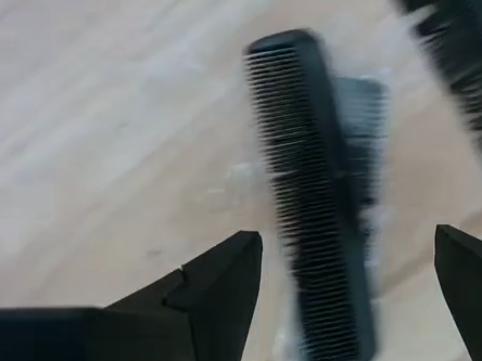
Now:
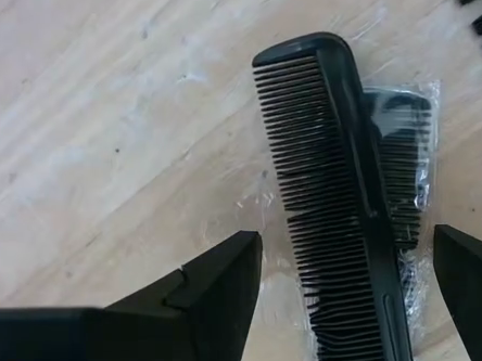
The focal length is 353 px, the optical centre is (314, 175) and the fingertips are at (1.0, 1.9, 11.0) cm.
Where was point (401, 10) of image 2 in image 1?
[361, 14]
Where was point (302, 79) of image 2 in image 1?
[285, 65]
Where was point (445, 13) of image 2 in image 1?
[394, 19]
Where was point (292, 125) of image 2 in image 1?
[275, 103]
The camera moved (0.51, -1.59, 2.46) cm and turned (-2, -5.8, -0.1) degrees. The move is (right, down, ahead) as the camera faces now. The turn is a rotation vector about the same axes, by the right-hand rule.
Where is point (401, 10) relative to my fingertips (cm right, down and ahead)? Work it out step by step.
Same point in image 1: (361, 14)
Lens distortion: small, but the point shifts too little to triangulate reliably
Estimated depth ≈ 9.5 cm
Right of the camera = (x - centre x) * depth / focal length = (401 - 314) * 9.5 / 353 = 2.3 cm
Down from the camera = (y - centre y) * depth / focal length = (10 - 175) * 9.5 / 353 = -4.4 cm
Offset = (right, down, depth) - fingertips = (2.3, -4.4, 9.5) - (1.0, 1.9, 11.0) = (1.3, -6.3, -1.5) cm
If I closed now, would that point be between the fingertips? no
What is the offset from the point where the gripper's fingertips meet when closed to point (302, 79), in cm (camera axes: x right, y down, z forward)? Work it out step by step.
Same point in image 1: (285, 65)
Lens distortion: small
With the camera's turn undone = (285, 65) rotated by (2, 5.8, 0.1) degrees = (321, 52)
Parallax in y = 52 - 79 = -27 px
Pixels from centre = 52 - 175 = -123 px
Depth = (focal length * move down - pixels from centre * move ahead) / parallax = (353 * (-1.59) - (-123) * 2.46) / (-27) = (-561.27 - (-302.58)) / (-27) = -258.69 / (-27) = 9.6 cm
Right of the camera = (x - centre x) * depth / focal length = (302 - 314) * 9.6 / 353 = -0.3 cm
Down from the camera = (y - centre y) * depth / focal length = (79 - 175) * 9.6 / 353 = -2.6 cm
Offset = (right, down, depth) - fingertips = (-0.3, -2.6, 9.6) - (1.0, 1.9, 11.0) = (-1.3, -4.5, -1.4) cm
If I closed now, would that point be between the fingertips? no
